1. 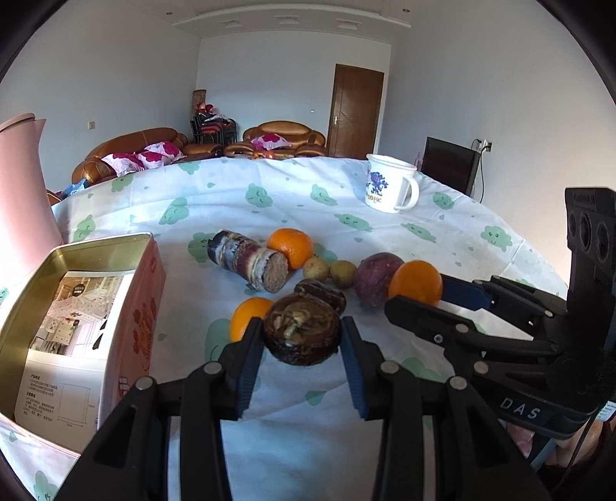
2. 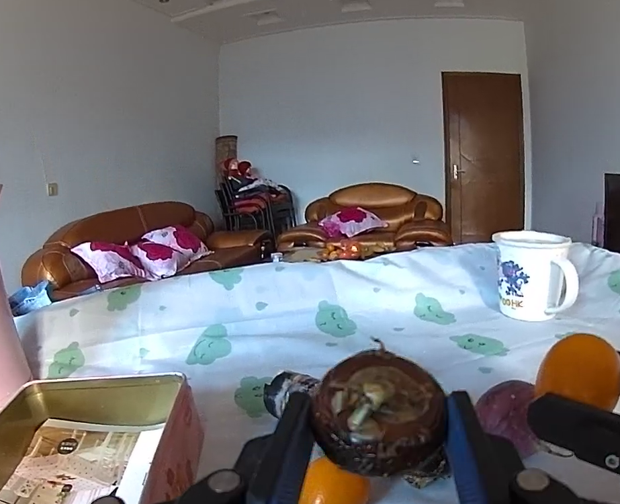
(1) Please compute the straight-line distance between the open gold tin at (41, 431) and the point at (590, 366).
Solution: About 366 millimetres apart.
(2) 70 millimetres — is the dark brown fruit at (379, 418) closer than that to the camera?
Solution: No
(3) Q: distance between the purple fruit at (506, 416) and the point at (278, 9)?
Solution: Just about 4469 millimetres.
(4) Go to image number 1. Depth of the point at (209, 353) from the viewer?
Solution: It's about 149 millimetres away.
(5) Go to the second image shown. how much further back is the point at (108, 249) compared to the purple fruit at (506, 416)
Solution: About 2183 millimetres.
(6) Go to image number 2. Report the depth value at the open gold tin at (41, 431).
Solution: It's about 257 millimetres away.
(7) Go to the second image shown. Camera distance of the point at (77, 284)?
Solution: 2132 millimetres from the camera.
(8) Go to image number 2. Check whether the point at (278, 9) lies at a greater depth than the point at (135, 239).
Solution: Yes
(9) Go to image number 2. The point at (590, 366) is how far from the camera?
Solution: 118 millimetres, roughly.
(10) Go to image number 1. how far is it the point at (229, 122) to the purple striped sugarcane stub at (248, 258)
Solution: It comes to 4259 millimetres.
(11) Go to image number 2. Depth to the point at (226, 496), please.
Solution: Close to 70 millimetres.
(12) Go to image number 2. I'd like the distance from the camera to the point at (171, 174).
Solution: Approximately 3885 millimetres.
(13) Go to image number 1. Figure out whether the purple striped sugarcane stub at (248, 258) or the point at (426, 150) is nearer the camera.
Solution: The purple striped sugarcane stub at (248, 258), it seems.
